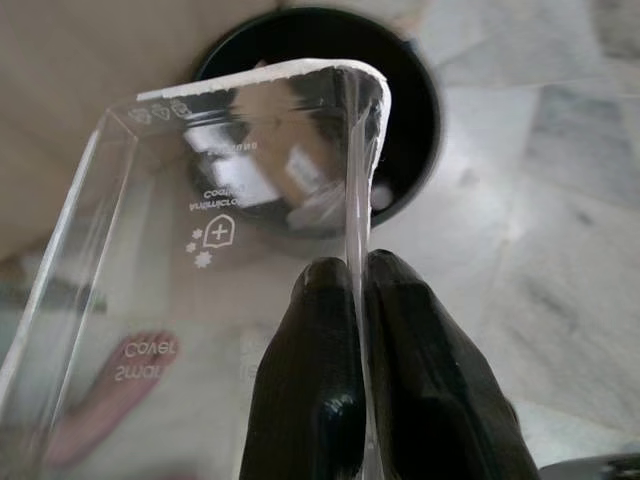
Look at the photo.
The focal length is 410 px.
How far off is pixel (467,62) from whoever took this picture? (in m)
It's about 0.827 m away.
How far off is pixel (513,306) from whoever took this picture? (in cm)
68.2 cm or so.
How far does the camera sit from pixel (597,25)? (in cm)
It's roughly 84.6 cm from the lens.
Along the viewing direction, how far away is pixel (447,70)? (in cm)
The camera is 82.2 cm from pixel (447,70).
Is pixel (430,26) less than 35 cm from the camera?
Nope.
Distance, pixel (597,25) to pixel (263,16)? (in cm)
~74.4 cm
